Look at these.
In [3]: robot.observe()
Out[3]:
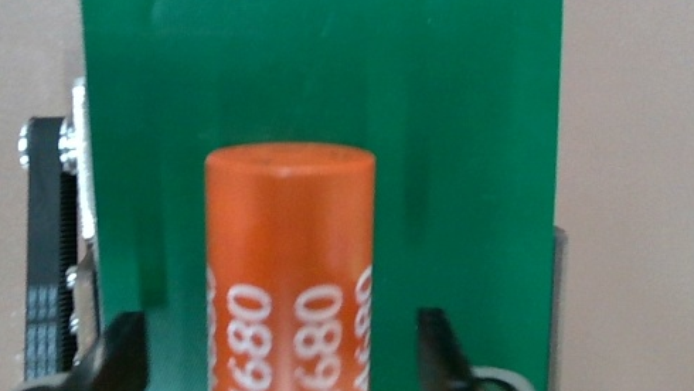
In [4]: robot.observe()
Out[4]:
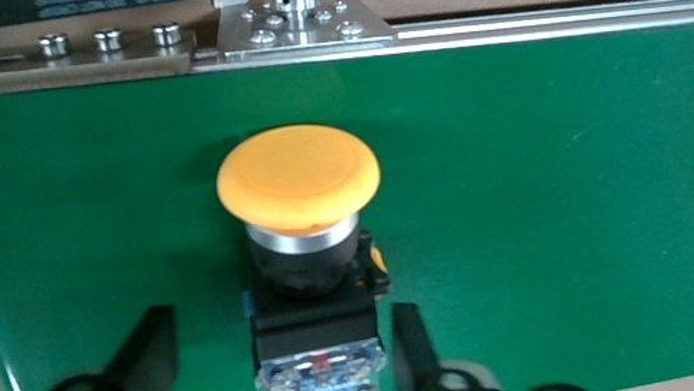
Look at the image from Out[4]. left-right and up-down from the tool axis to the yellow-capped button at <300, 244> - 6 mm right, 34 mm up
